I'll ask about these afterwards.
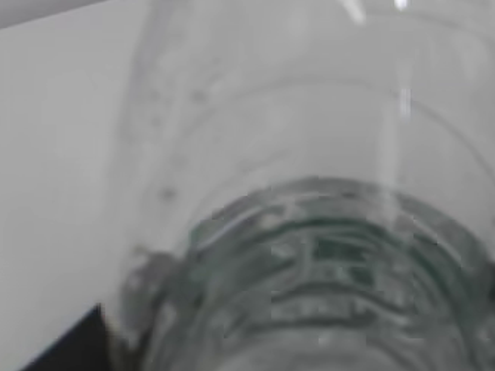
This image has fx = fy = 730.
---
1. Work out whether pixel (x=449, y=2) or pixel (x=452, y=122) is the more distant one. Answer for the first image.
pixel (x=449, y=2)
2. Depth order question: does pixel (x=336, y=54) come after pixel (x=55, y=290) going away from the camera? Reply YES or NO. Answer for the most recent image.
YES
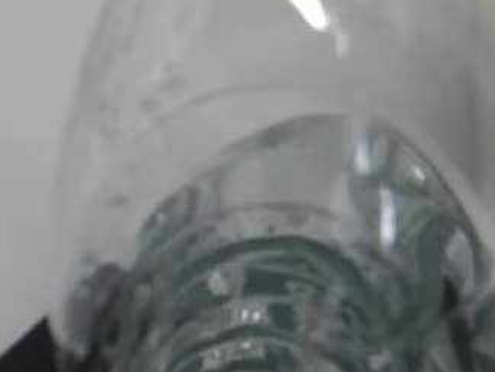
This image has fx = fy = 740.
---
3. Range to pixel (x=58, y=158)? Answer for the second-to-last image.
274 mm
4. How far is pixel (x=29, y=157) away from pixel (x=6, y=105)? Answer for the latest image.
35 mm
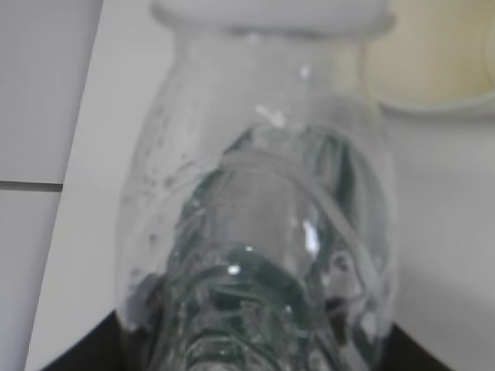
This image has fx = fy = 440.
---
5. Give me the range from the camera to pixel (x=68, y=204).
405 mm
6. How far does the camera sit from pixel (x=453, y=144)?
206 mm
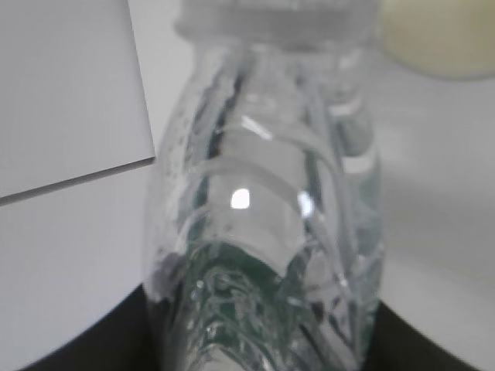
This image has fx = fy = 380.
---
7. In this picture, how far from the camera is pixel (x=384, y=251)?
241 mm
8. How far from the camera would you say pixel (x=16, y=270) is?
359 mm
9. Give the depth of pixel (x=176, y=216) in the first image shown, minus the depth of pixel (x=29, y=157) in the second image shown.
-73 mm
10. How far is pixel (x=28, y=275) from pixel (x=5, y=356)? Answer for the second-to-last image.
85 mm
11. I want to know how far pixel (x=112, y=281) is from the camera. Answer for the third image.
355 mm
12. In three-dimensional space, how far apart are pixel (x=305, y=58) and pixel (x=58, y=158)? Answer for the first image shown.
114 mm
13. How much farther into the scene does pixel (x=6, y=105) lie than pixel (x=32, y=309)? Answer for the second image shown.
50 mm
